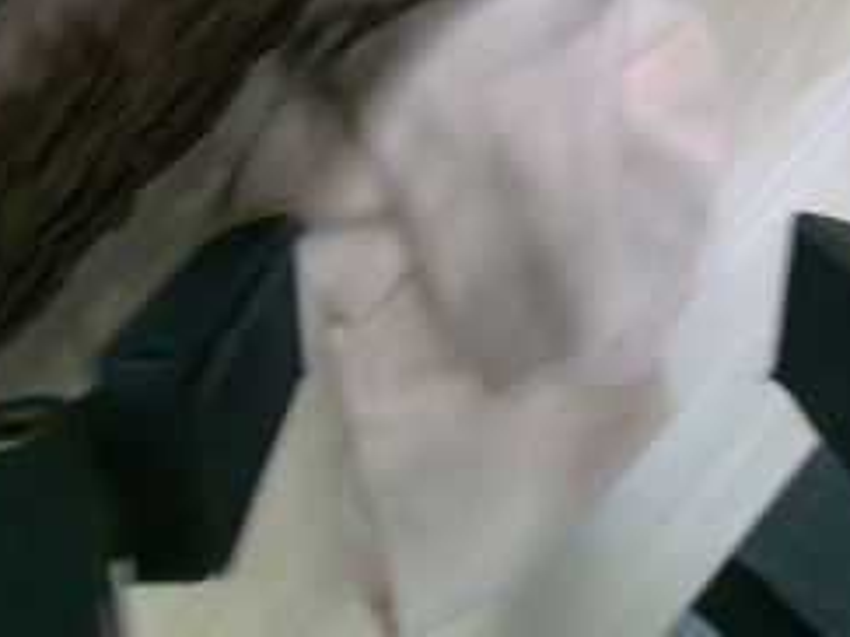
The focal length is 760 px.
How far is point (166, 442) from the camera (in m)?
0.069
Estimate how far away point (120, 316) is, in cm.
17.7
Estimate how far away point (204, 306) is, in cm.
8.1
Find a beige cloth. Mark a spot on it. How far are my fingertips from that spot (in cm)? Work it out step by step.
Where the fingertips would meet: at (533, 267), depth ~ 11.4 cm
Beige cloth: at (466, 362), depth ~ 18.8 cm
Ahead = object depth - fingertip depth = 18.8 - 11.4 = 7.4 cm
Right of the fingertips ~ -1.0 cm
Down from the fingertips ~ 2.8 cm
Total distance = sqrt(ahead**2 + right**2 + down**2) = sqrt(7.4**2 + (-1.0)**2 + 2.8**2) = 8.0 cm
